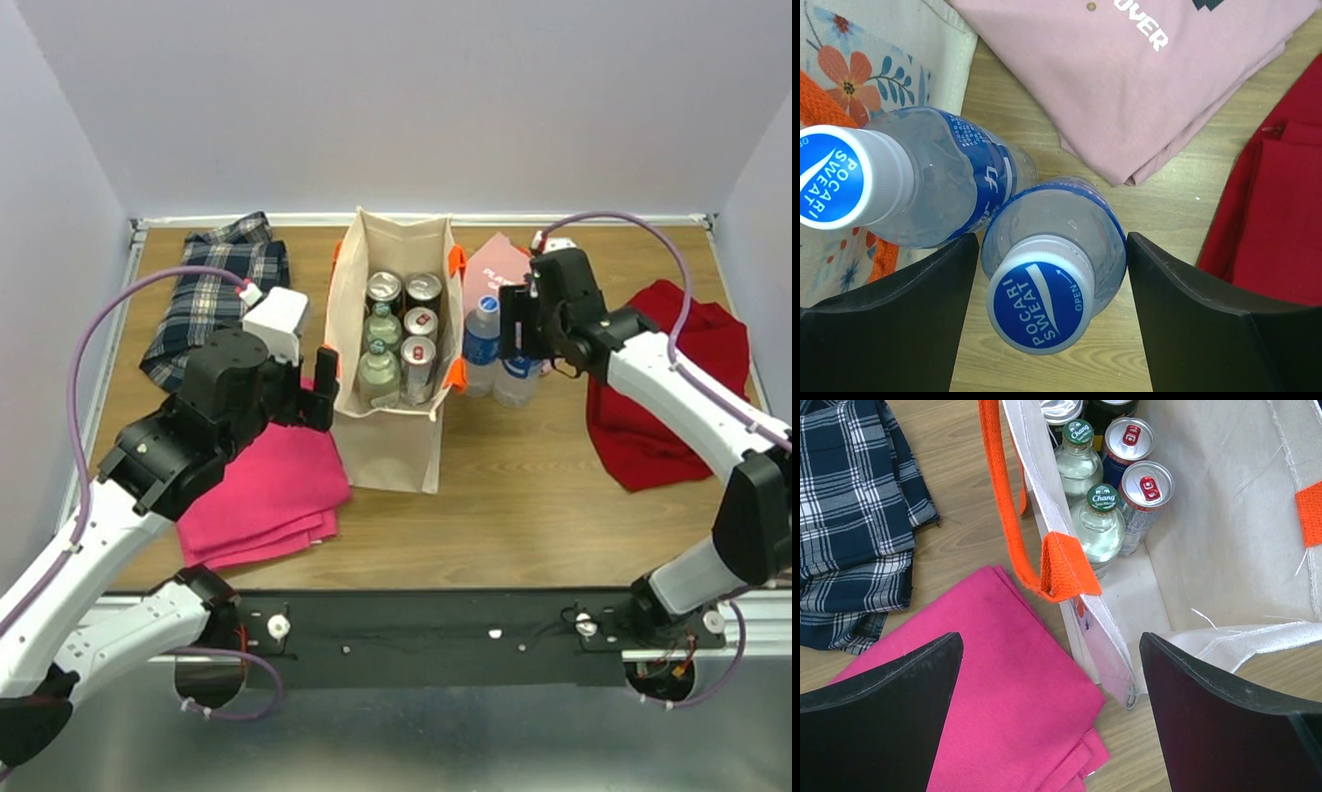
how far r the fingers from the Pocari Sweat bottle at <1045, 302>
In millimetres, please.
64

